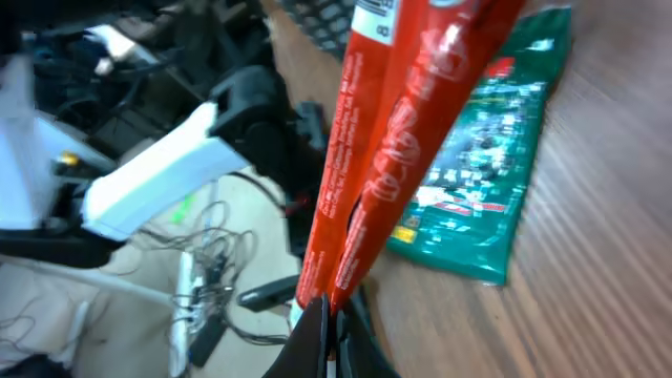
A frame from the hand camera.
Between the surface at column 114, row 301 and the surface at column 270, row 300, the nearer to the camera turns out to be the surface at column 270, row 300.
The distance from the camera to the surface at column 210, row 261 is 19 in.
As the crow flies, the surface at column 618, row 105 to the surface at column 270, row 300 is 14 in.
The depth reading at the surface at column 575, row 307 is 9 in.
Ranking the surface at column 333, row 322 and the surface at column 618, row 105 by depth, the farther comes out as the surface at column 618, row 105.
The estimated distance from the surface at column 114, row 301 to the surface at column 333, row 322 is 83 in.
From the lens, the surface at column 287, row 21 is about 28 in away.
